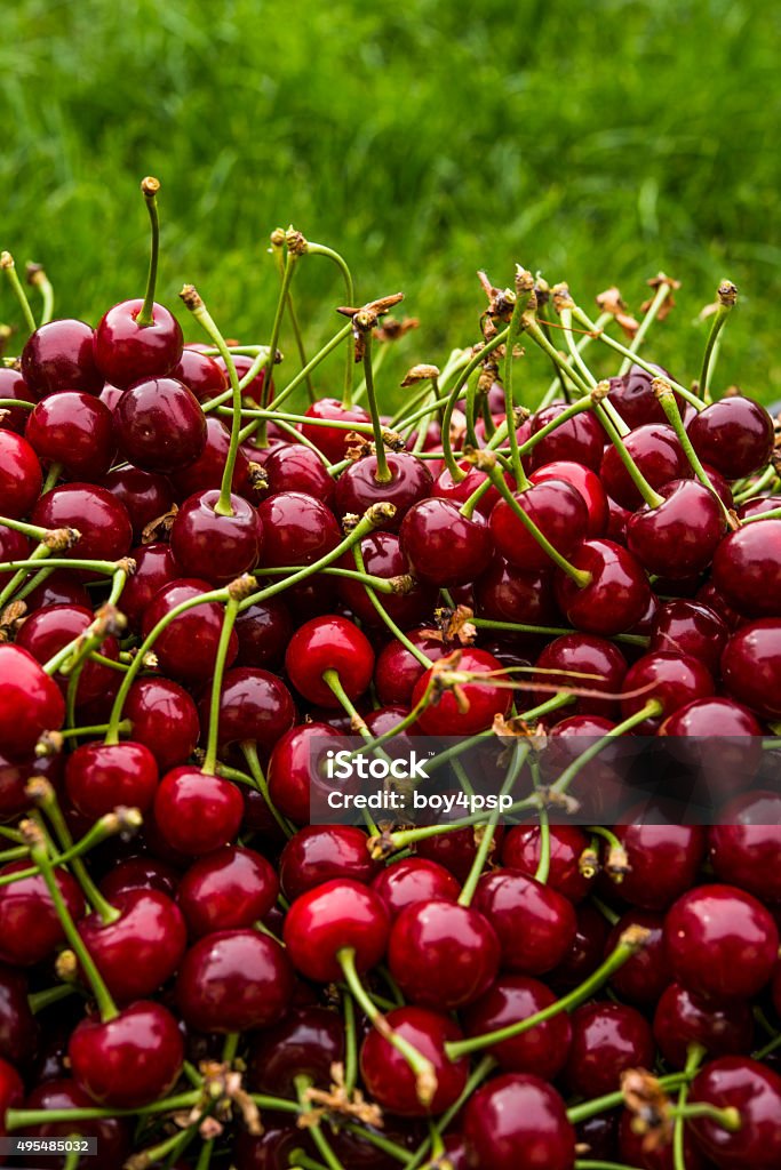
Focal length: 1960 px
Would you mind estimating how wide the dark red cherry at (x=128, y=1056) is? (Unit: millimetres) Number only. 22
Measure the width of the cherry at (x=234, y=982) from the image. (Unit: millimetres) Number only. 24
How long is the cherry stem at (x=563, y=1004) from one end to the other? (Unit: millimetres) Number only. 45
